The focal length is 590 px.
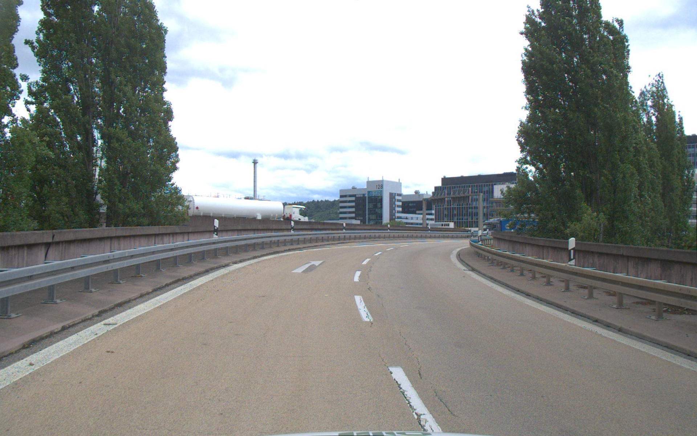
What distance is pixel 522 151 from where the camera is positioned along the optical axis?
29.6m

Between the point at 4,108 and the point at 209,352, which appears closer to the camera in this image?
the point at 209,352

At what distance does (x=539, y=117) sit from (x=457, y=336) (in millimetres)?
20827

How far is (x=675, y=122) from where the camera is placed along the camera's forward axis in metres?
66.6

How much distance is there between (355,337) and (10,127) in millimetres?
21036

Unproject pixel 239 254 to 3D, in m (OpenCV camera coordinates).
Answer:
(-4.21, 1.41, 21.58)

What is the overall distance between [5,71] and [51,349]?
20019 millimetres

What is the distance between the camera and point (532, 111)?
27.2m

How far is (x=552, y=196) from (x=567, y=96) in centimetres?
431

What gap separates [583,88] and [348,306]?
1976 centimetres

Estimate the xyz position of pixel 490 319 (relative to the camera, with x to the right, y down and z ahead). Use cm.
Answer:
(225, 166, 970)

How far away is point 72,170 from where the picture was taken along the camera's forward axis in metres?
28.0

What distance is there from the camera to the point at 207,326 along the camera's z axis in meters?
8.12

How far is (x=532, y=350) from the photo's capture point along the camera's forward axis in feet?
24.4

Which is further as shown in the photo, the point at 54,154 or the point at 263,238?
the point at 54,154

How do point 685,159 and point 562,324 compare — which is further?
point 685,159

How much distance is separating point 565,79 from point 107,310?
23.3 meters

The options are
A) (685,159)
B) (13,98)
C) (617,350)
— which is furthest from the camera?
(685,159)

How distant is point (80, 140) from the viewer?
2941 centimetres

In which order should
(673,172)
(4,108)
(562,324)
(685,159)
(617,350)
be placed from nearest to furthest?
(617,350), (562,324), (4,108), (673,172), (685,159)

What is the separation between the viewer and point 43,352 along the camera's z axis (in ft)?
20.9

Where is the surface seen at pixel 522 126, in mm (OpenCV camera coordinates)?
(8379, -4149, 29219)

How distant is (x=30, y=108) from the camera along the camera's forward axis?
27.4m
